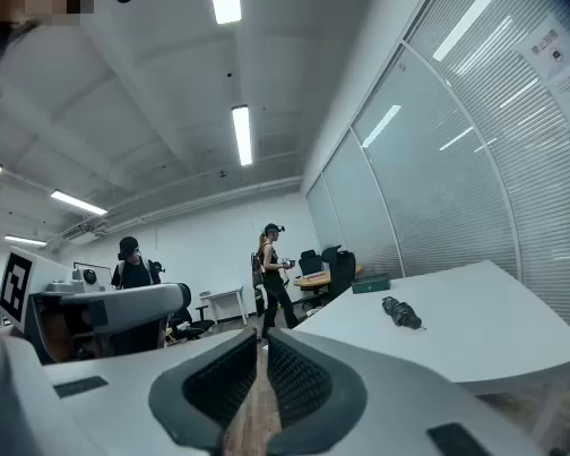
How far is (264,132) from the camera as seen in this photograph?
127.00 inches

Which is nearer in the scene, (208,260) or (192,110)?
(192,110)

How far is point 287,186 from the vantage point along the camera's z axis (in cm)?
399.7

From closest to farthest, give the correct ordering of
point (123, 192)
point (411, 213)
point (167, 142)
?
point (411, 213)
point (167, 142)
point (123, 192)

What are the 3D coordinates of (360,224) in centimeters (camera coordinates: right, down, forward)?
(98.4, -5.1, 218.1)

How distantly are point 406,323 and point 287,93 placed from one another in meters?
3.268

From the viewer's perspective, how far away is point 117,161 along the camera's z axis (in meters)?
2.316

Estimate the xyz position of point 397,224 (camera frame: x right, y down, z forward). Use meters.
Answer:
(1.111, -0.045, 1.563)

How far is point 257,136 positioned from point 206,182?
158.8 centimetres

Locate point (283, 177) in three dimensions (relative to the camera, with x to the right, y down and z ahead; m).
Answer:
(-0.029, -1.219, 4.048)

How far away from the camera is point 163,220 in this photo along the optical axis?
339.5 cm

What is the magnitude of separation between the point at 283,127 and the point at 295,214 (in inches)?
72.75

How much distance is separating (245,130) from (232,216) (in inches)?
79.12

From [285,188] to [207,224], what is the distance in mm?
1961

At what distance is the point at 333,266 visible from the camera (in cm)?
169.7

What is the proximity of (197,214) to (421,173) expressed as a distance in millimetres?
3862

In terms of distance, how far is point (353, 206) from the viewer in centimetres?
224.3

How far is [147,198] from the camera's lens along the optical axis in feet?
11.287

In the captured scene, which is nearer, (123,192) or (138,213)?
(123,192)

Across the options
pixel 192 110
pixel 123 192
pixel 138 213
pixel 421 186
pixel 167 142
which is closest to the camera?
pixel 421 186

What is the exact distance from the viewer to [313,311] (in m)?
1.462

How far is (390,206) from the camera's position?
1.612 m

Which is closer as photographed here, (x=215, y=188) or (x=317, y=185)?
(x=317, y=185)
